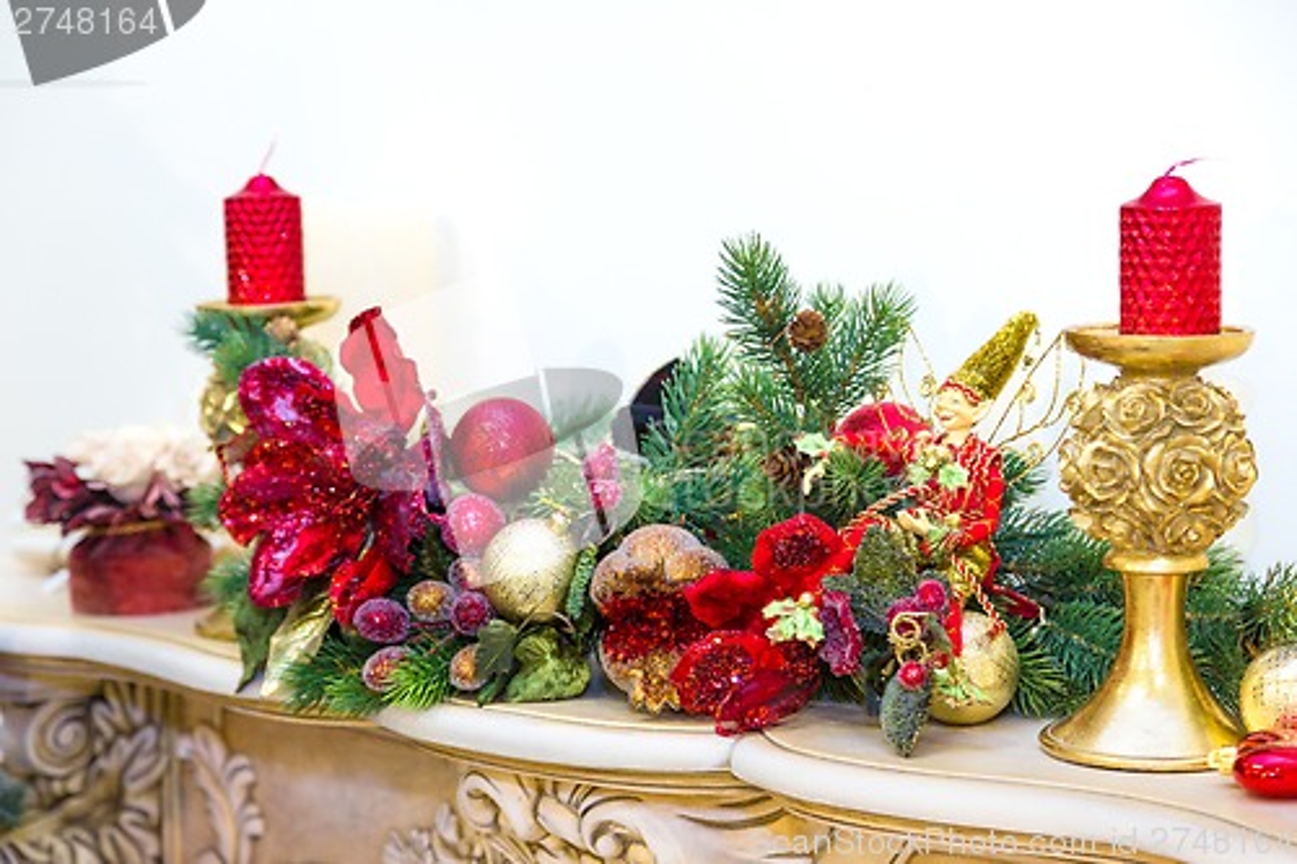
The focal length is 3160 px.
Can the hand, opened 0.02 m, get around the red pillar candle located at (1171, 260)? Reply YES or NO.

NO.

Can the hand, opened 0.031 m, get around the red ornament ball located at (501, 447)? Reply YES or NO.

NO.

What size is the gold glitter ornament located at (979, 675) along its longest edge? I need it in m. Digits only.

0.05

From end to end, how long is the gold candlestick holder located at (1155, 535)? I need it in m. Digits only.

0.20

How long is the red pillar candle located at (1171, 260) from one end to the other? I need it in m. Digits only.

0.08

